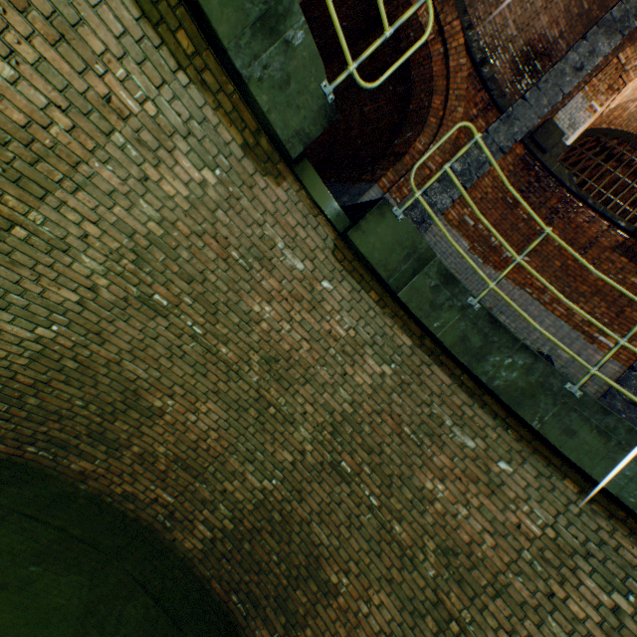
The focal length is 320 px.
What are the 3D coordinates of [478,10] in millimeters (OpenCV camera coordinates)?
(3315, -6393, 6609)

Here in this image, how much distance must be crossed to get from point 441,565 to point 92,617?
4497 millimetres

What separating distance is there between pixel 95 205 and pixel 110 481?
3.30 meters

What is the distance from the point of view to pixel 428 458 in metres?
4.05

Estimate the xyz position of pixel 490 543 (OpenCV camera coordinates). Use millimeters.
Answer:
(1949, 2559, 3615)

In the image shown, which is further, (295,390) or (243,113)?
(295,390)

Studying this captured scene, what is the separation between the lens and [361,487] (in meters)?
4.13

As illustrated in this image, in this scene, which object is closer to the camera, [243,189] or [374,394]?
[243,189]

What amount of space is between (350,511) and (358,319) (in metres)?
2.46

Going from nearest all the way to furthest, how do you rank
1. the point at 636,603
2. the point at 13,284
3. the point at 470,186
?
the point at 13,284 < the point at 636,603 < the point at 470,186

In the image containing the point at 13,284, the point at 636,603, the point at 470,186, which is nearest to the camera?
the point at 13,284

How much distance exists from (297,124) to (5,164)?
2262 mm

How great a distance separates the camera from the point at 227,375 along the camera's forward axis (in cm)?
400

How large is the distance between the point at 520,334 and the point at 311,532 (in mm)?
5907

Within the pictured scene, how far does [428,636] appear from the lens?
3508 mm

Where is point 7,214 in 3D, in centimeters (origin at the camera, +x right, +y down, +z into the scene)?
(-241, -81, 247)

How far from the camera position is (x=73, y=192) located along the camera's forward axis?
8.63 feet

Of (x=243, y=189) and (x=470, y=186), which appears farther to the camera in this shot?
(x=470, y=186)

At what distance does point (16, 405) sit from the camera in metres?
3.27

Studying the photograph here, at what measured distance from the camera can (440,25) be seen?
637 centimetres

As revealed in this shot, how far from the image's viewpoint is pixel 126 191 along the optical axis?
282cm

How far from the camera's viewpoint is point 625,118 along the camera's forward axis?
381 inches

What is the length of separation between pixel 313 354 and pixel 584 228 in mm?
7300
